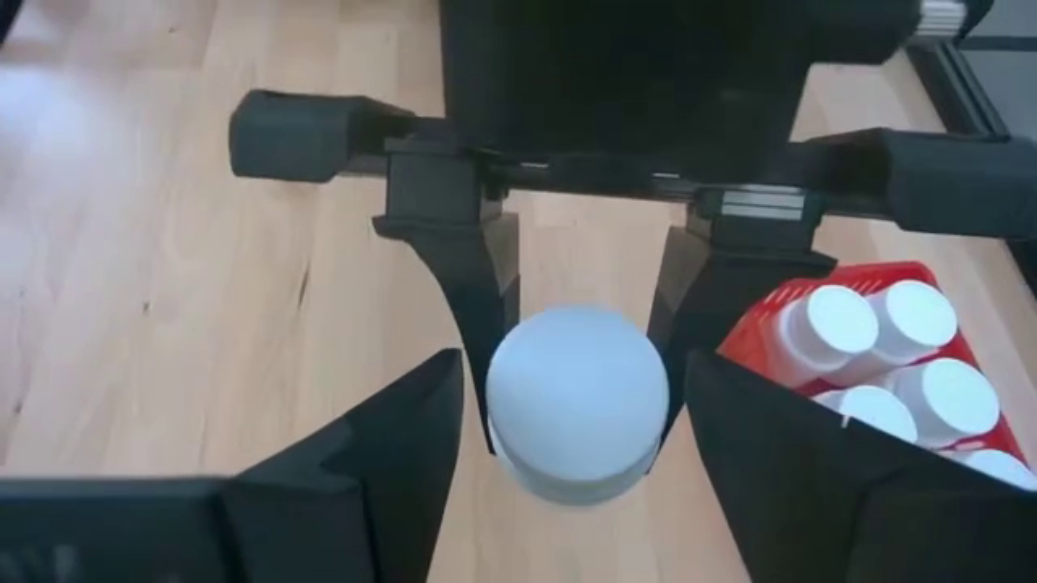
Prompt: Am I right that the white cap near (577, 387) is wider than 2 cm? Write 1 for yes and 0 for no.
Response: 1

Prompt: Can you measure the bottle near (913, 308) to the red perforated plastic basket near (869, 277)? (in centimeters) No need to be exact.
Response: approx 3 cm

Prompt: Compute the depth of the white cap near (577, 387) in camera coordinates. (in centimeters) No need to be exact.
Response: Around 10 cm.

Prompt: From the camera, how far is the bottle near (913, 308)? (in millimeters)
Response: The depth is 256 mm.

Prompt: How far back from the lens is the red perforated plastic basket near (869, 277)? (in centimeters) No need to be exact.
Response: 28 cm or so.

